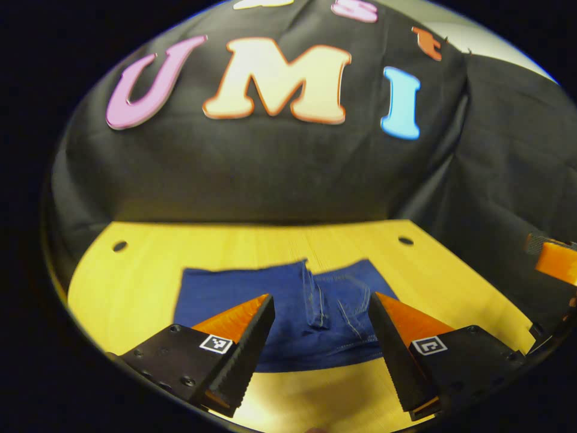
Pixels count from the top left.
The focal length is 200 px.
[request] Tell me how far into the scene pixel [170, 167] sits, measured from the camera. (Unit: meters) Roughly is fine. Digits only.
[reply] 0.40
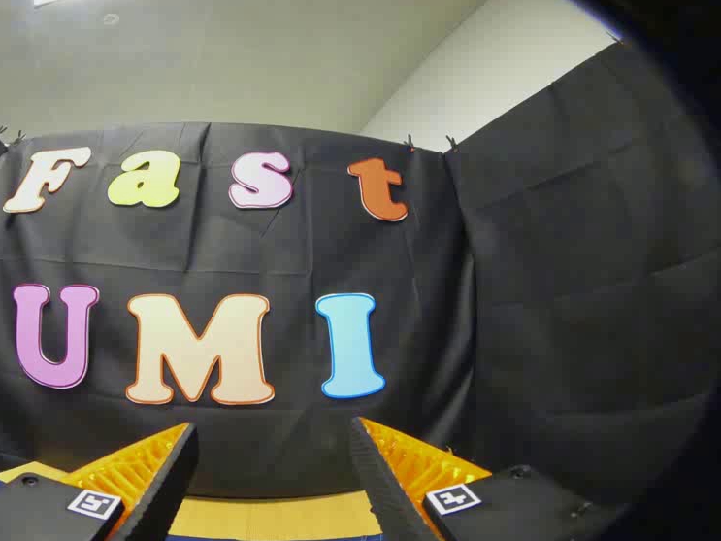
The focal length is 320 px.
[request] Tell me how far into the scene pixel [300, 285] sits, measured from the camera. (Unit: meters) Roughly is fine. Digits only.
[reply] 0.79
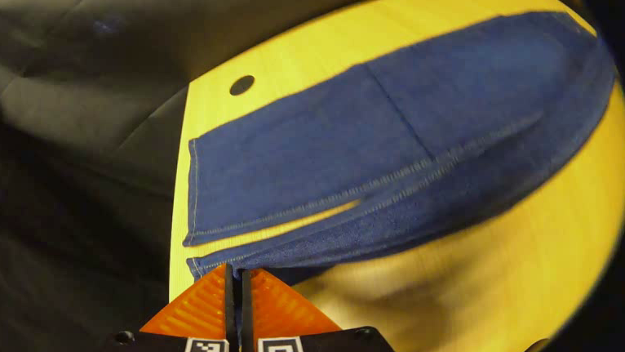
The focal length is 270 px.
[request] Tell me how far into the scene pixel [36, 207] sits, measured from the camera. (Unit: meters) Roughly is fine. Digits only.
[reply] 0.30
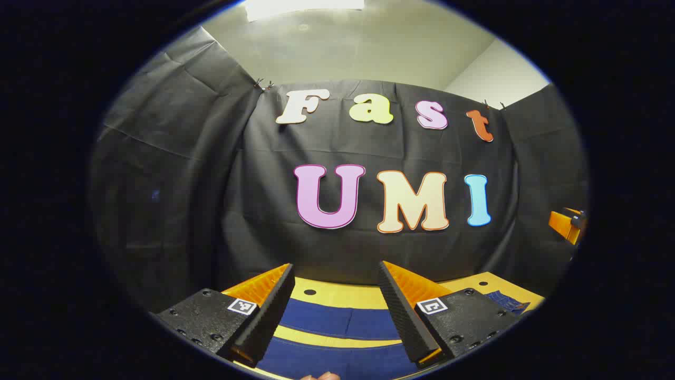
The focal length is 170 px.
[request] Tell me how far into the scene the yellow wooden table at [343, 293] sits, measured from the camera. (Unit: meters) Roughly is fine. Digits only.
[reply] 0.60
